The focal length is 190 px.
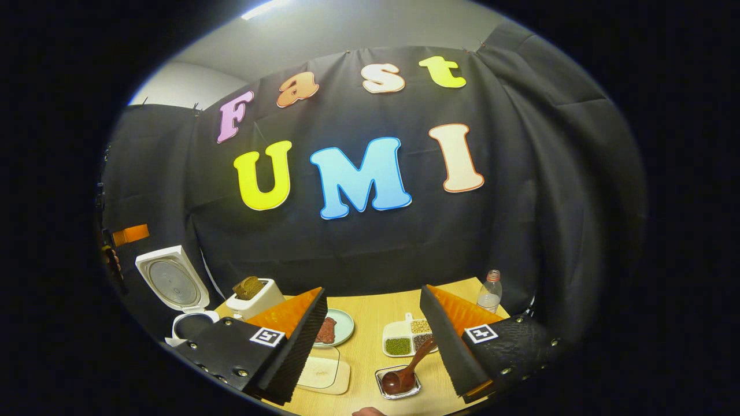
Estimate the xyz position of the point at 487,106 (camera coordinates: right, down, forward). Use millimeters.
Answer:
(517, -534, 576)

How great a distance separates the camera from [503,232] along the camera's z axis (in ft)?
2.016

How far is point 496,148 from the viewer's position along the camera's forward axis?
598 millimetres

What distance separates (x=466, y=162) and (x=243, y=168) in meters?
0.962

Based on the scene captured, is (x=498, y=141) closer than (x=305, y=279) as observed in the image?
Yes

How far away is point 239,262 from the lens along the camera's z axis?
0.738 metres

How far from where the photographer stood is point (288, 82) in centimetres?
64.5

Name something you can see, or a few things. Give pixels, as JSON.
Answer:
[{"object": "water bottle", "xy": [489, 292]}, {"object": "small metal chopstick holder", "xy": [382, 372]}]

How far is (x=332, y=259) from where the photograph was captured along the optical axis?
28.02 inches

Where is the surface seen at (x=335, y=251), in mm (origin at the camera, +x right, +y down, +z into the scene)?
(-144, 175, 707)

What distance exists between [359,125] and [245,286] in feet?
2.521

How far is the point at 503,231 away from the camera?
2.019 ft

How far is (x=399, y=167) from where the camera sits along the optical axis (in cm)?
65.6

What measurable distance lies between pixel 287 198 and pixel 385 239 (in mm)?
438

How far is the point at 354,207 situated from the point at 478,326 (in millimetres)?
634

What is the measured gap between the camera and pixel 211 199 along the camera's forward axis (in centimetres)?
70.1
